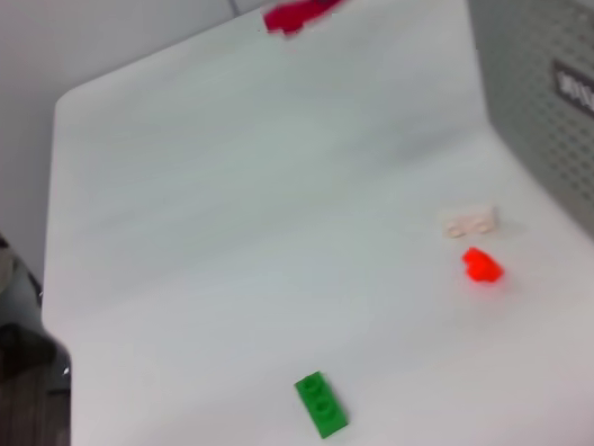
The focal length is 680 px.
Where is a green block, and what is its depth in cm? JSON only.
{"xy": [323, 407], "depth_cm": 35.2}
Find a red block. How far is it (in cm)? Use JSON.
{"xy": [483, 268], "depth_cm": 38.2}
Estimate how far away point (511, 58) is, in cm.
39.1
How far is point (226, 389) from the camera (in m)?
0.394
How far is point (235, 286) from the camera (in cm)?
45.7
